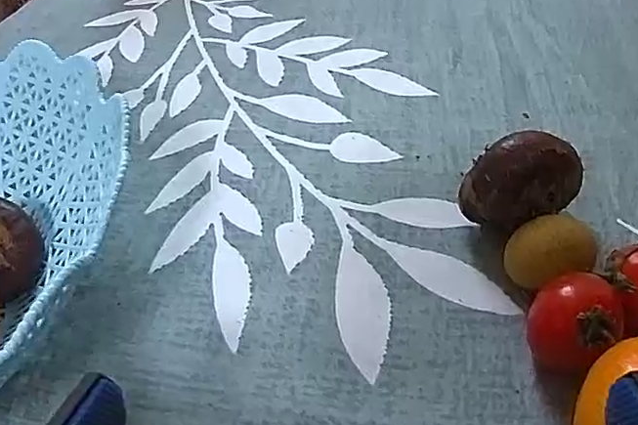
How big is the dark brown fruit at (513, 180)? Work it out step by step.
Physical size ≈ 4.3 cm
Opposite edges: (458, 204), (577, 155)
Size in the image = √((577 - 458)² + (204 - 155)²) = 129 px
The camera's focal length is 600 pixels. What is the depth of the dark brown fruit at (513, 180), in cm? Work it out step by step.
Depth = focal length · physical size / size in the image = 600 · 4.3 / 129 = 20.0 cm
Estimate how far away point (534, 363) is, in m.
0.168
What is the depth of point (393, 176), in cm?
23.1
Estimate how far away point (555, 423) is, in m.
0.153
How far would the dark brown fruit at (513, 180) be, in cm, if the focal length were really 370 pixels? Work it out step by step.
Depth = focal length · physical size / size in the image = 370 · 4.3 / 129 = 12.3 cm
